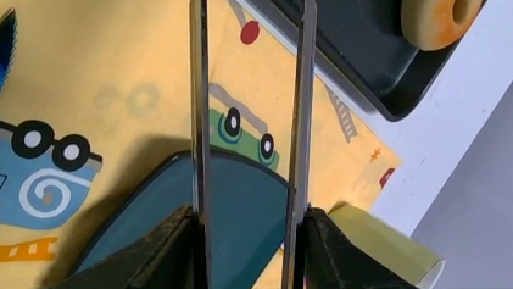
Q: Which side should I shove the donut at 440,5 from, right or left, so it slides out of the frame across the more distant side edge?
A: Right
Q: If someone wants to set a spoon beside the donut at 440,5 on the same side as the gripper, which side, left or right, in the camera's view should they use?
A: Left
